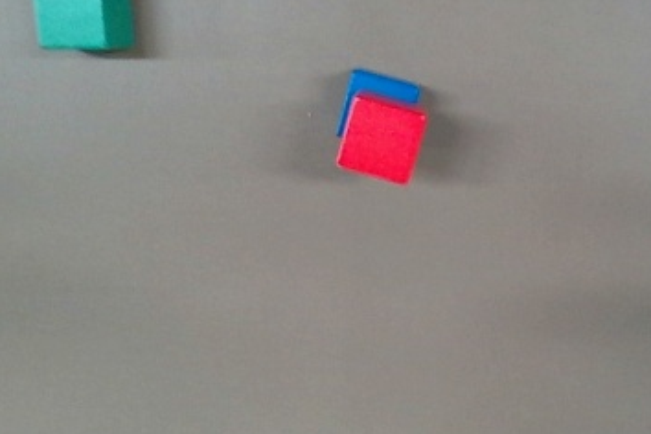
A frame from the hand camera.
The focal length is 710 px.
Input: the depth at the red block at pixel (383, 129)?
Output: I'd estimate 0.47 m.
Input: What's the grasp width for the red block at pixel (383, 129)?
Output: 0.05 m or so.
